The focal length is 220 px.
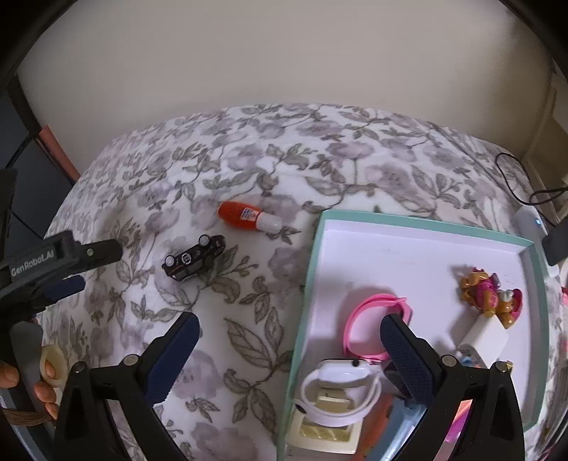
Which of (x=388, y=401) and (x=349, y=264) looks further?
(x=349, y=264)

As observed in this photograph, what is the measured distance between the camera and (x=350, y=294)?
187 millimetres

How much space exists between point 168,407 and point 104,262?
6.07 inches

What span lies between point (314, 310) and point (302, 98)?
418 millimetres

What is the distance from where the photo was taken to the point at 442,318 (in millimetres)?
159

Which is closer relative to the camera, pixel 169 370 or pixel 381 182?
pixel 169 370

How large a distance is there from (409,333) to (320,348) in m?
0.103

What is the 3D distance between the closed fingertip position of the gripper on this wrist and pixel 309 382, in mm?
62

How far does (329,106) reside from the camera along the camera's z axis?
1.170 feet

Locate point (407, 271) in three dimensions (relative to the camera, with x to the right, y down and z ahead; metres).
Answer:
(0.115, 0.020, 0.187)

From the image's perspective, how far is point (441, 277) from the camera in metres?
0.178

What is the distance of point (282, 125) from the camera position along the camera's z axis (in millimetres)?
339

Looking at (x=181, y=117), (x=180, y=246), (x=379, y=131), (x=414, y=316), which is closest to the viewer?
(x=414, y=316)

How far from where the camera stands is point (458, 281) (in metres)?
0.171

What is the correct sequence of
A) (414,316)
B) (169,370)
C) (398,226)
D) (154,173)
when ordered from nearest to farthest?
(169,370)
(414,316)
(398,226)
(154,173)

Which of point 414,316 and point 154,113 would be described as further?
point 154,113

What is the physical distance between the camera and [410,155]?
0.264m

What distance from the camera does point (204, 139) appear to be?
1.188 ft

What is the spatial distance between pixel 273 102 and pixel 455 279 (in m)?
0.463

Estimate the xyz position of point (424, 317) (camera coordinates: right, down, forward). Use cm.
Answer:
(12.3, 6.2, 16.4)

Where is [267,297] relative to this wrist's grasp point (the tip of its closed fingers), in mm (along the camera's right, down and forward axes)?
(-20, 8, 71)

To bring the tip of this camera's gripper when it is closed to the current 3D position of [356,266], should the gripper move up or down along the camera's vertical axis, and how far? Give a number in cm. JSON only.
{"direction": "up", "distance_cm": 2.0}

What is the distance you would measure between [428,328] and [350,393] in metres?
0.090

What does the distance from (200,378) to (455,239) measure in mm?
296

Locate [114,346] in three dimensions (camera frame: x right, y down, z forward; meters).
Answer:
(-0.219, 0.122, 0.189)

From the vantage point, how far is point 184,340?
0.281 feet

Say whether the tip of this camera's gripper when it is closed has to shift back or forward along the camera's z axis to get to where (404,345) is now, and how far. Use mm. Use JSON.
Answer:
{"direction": "back", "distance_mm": 52}
